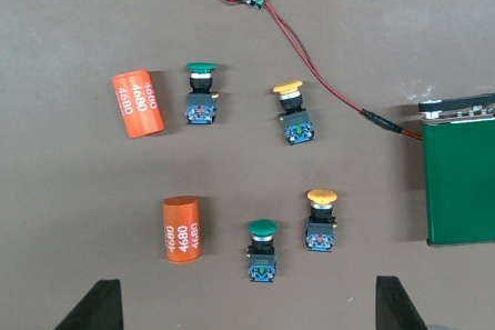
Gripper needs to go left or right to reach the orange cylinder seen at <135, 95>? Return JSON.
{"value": "left"}

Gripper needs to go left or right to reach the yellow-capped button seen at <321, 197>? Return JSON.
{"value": "right"}

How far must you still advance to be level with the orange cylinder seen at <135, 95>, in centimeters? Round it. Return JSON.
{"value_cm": 38}

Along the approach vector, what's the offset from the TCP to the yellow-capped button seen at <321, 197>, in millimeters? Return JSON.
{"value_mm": 396}

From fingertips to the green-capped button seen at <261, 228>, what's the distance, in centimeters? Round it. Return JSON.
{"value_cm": 41}

